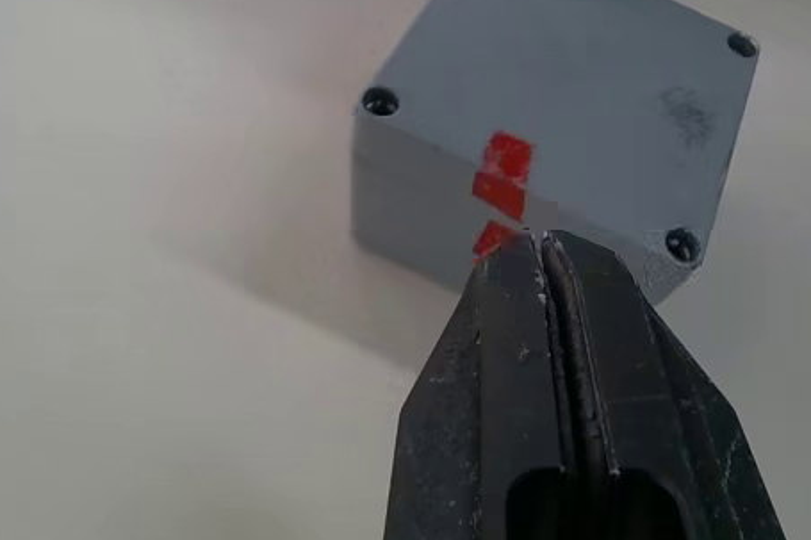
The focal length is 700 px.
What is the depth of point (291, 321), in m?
0.174
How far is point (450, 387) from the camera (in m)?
0.067
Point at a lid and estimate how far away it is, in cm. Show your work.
Location: (567, 100)
Endpoints: (418, 20), (728, 164)
Span in pixels = sqrt((728 - 418)^2 + (164 - 20)^2) = 342 px
Real span ≈ 7.5 cm
Distance = focal length * real span / span in pixels = 700 * 7.5 / 342 = 15.4 cm
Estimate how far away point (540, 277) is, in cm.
8.0
